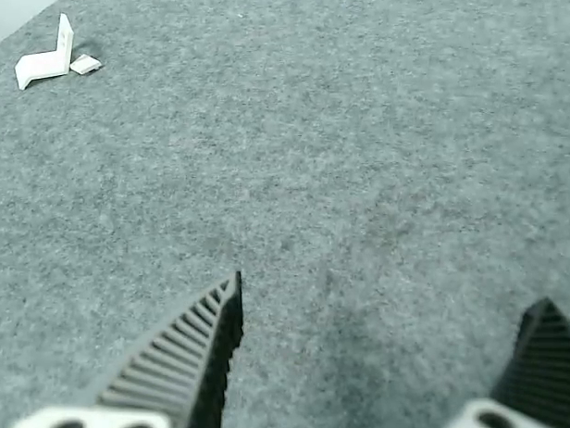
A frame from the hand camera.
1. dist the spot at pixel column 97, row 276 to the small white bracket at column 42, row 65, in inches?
It comes to 8.2 in.
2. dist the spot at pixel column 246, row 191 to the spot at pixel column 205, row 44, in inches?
It comes to 6.3 in.
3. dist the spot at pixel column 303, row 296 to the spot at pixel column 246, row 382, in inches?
It comes to 1.8 in.
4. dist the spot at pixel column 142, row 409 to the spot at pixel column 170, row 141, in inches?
It comes to 8.5 in.
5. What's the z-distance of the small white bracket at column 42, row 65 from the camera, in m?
That's 0.327 m.
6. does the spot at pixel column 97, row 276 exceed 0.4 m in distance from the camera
no
